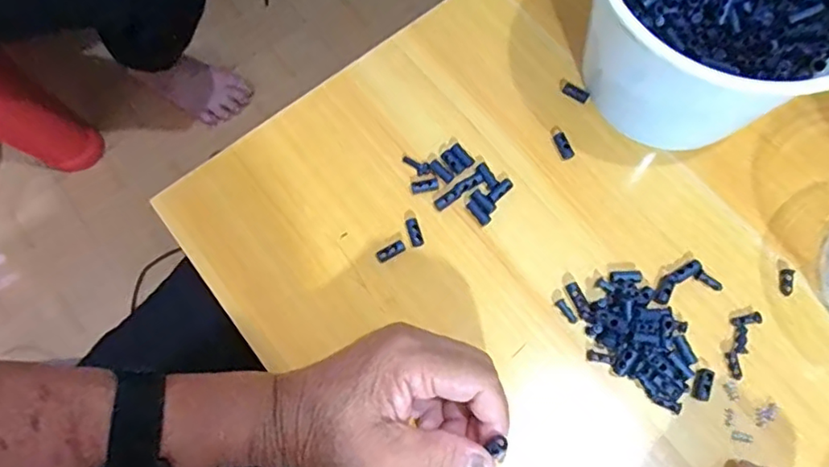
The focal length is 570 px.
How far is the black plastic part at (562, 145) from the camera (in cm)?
39.5
